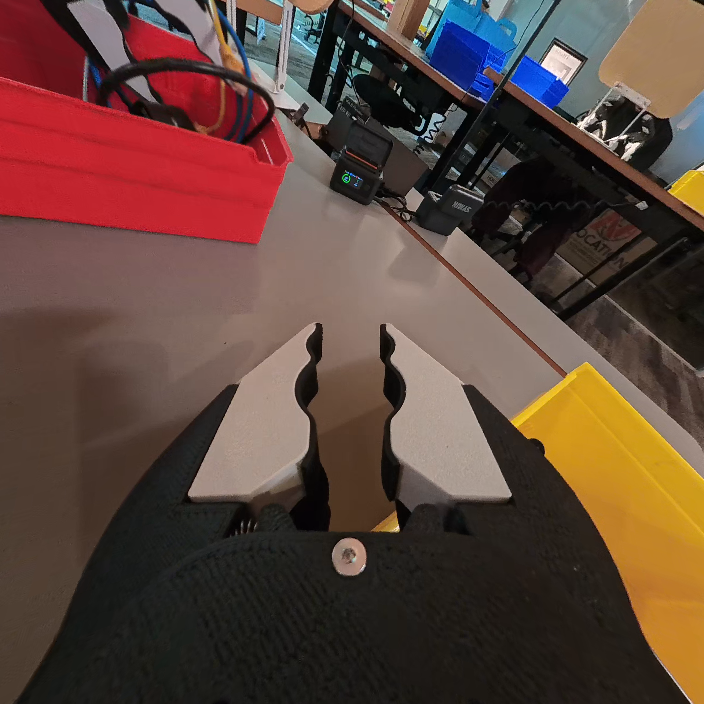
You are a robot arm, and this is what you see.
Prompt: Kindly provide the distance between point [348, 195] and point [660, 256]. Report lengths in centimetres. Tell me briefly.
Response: Roughly 375.9 centimeters.

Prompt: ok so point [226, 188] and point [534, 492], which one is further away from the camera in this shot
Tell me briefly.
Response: That would be point [226, 188].

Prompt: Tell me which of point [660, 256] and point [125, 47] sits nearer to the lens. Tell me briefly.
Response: Point [125, 47].

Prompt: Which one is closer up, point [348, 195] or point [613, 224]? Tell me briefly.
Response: It's point [348, 195].

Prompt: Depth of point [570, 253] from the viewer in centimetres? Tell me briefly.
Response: Looks like 320.1 centimeters.

